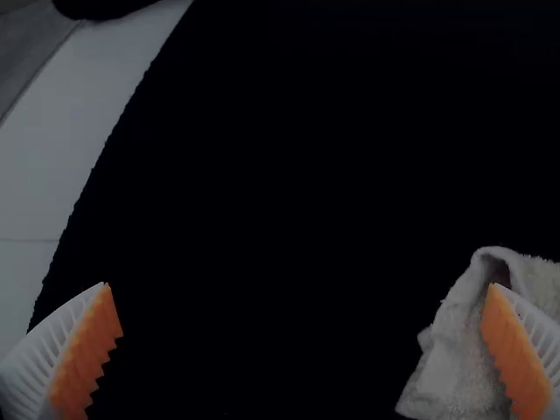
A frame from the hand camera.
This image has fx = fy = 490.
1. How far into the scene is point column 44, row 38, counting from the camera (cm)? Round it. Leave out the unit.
257
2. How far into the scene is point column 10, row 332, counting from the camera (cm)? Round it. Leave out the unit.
29
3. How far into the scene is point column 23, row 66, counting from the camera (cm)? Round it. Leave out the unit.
232
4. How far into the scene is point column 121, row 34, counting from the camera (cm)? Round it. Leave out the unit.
61
